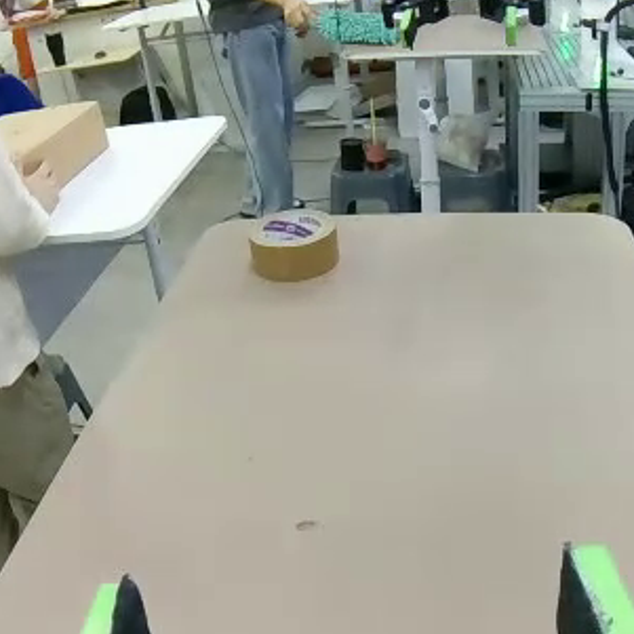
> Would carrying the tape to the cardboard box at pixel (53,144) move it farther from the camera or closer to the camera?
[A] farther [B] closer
[A]
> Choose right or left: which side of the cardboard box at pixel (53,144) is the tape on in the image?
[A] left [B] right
[B]
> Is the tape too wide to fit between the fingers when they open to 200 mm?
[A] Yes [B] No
[B]
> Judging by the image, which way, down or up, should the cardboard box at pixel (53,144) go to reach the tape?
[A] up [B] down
[B]
